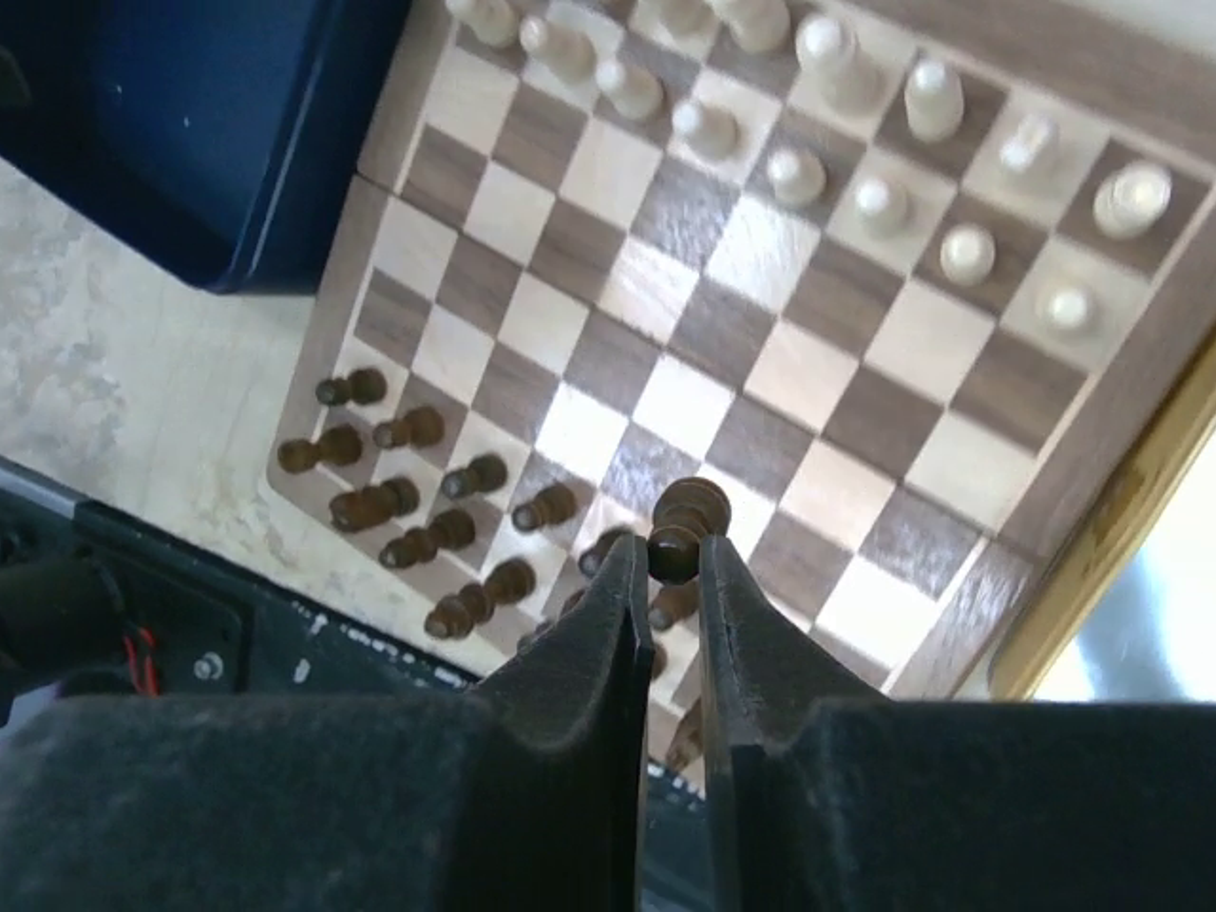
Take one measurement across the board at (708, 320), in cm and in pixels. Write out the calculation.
Actual span: about 30.7 cm
Edge pixels: (325, 280), (1181, 371)
Apparent span = sqrt((1181 - 325)^2 + (371 - 280)^2) = 861 px
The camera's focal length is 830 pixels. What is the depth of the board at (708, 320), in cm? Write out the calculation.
Distance from the camera = focal length * actual span / apparent span = 830 * 30.7 / 861 = 29.6 cm
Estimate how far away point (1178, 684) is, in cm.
27.1
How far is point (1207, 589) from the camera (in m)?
0.263
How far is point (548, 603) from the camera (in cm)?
32.4
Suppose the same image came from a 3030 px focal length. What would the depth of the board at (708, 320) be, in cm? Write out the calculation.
Distance from the camera = focal length * actual span / apparent span = 3030 * 30.7 / 861 = 108.0 cm
